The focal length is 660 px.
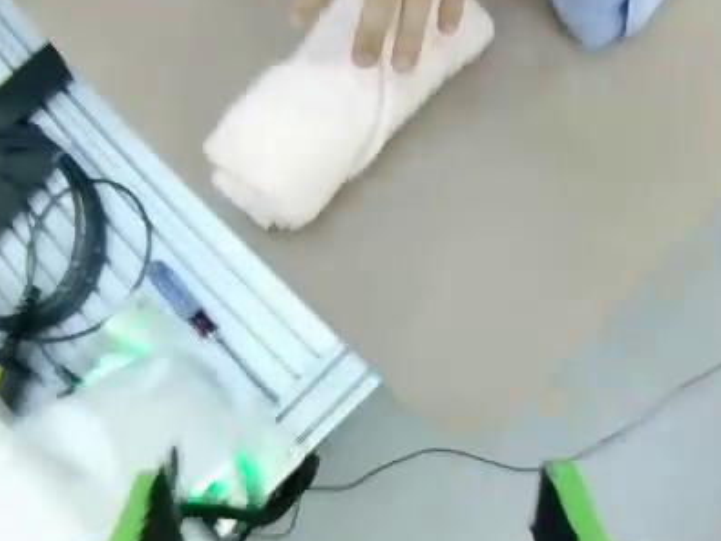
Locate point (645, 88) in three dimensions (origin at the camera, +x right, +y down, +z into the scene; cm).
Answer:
(22.9, -14.7, 48.7)

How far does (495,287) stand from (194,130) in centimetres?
26.6

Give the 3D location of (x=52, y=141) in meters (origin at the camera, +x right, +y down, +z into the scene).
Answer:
(-0.338, -0.142, 0.665)

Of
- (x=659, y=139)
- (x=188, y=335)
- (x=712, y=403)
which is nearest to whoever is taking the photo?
(x=659, y=139)

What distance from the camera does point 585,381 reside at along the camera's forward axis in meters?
1.391

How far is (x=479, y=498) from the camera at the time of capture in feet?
4.618

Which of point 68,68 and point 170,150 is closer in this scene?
point 170,150

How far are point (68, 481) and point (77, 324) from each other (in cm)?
36.1

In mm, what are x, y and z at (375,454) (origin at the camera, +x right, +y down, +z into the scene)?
(32, 405, 1426)

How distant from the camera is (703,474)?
1.356m

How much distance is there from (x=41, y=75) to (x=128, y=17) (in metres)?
0.214

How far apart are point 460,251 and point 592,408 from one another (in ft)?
3.421

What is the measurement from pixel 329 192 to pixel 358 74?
3.29 inches

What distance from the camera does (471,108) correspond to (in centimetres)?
49.6

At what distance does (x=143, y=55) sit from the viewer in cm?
51.6

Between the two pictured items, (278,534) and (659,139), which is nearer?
(659,139)

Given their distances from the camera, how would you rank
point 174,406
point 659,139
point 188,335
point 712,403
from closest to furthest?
point 659,139, point 174,406, point 188,335, point 712,403

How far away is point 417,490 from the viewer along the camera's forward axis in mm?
1415

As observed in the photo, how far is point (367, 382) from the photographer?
63.9cm

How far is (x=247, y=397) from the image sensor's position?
639 mm

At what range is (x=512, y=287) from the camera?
491 mm

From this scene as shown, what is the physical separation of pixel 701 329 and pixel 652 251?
1062mm

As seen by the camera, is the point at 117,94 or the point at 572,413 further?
the point at 572,413
